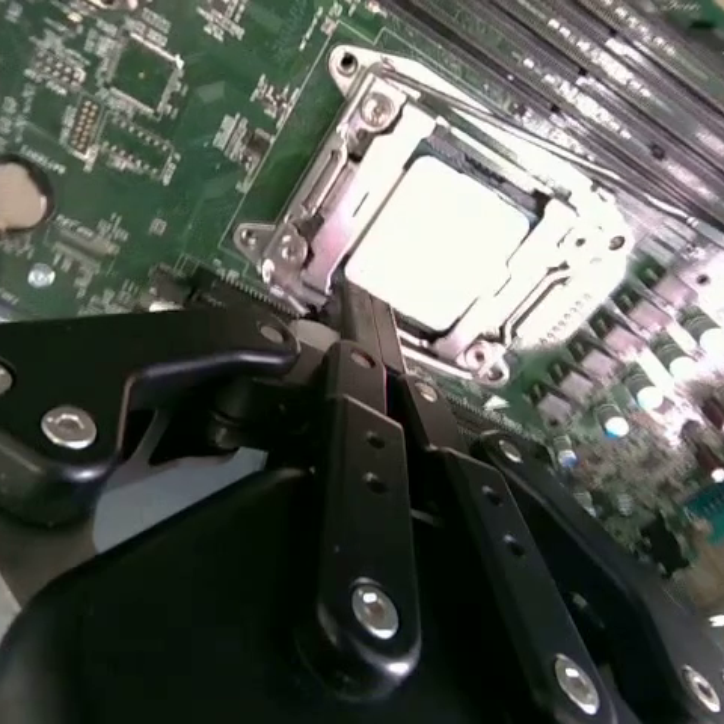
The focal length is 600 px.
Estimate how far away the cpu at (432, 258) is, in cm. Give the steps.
True size ≈ 4.3 cm
Endpoints: (398, 311), (482, 185)
Apparent size = √((482 - 398)² + (311 - 185)²) = 151 px
Distance from the camera = focal length × true size / apparent size = 600 × 4.3 / 151 = 17.1 cm
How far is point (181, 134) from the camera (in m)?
0.167
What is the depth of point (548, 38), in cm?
14.7
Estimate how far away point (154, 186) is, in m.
0.175
